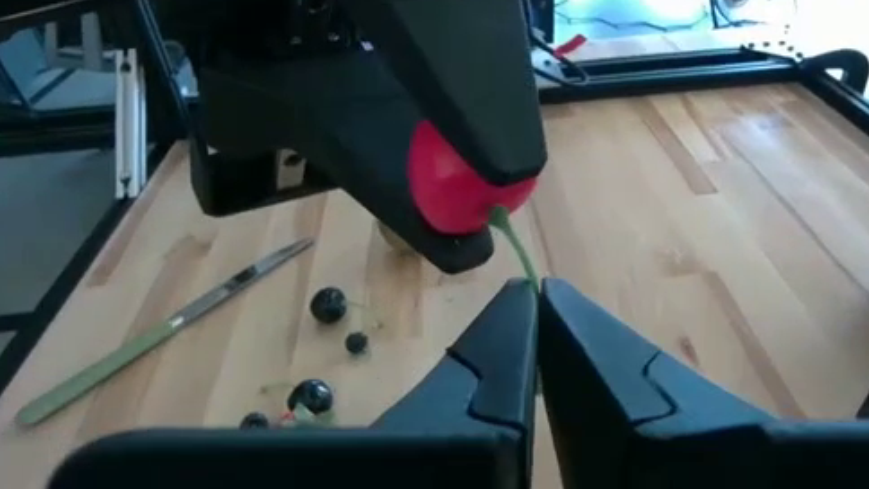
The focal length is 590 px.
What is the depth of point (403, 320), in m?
0.410
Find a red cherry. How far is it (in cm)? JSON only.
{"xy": [453, 195], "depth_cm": 10.2}
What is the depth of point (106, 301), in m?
0.441
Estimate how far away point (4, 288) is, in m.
1.721
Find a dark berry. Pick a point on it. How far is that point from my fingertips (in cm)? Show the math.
Where the fingertips would meet: pixel (549, 309), depth ≈ 10.9 cm
Dark berry: pixel (309, 396), depth ≈ 33.9 cm
Ahead = object depth - fingertip depth = 33.9 - 10.9 = 23.0 cm
Right of the fingertips ≈ -11.7 cm
Down from the fingertips ≈ 9.0 cm
Straight-line distance = √(ahead² + right² + down²) = √(23.0² + (-11.7)² + 9.0²) = 27.3 cm
